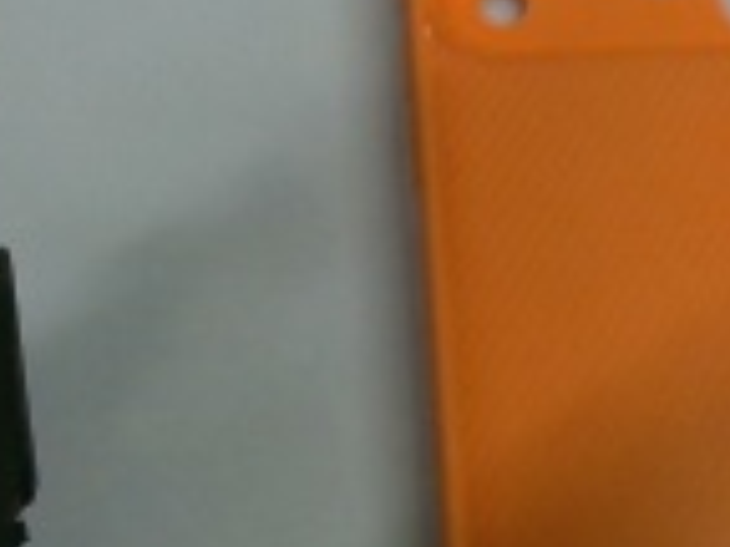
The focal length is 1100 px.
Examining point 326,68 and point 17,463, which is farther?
point 326,68

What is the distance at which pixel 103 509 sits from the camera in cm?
15.1

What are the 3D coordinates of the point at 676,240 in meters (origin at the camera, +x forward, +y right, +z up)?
(0.159, 0.046, 0.005)

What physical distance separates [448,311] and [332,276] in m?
0.018

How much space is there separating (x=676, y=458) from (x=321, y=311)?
0.054 meters

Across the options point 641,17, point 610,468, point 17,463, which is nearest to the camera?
point 17,463

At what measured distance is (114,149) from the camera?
0.170 meters

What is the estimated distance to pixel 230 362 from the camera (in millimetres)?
158

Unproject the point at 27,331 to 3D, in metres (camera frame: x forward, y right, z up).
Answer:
(0.160, -0.048, -0.008)

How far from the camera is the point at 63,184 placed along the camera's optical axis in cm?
16.8

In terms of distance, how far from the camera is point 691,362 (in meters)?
0.153

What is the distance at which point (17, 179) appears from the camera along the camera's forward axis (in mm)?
168

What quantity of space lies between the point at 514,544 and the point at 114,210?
76mm

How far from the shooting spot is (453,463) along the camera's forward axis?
0.144 metres

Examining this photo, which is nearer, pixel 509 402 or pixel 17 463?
pixel 17 463

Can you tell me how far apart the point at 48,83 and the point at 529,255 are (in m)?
0.079

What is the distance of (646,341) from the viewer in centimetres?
15.5
